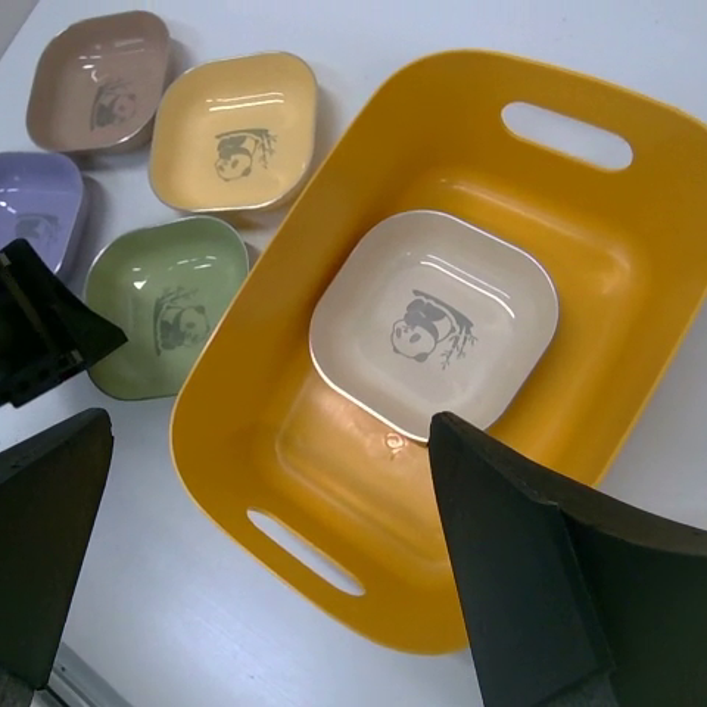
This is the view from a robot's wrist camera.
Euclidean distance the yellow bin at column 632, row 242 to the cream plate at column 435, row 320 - 5.4in
